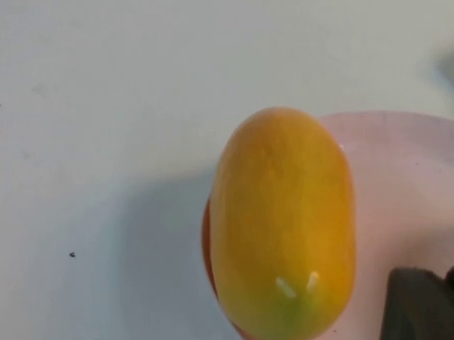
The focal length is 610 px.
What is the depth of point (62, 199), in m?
0.307
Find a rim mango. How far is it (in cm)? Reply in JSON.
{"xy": [285, 221], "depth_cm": 19.6}
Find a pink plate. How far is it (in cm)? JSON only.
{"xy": [418, 195], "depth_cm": 30.3}
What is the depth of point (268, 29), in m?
0.435
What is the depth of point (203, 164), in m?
0.327
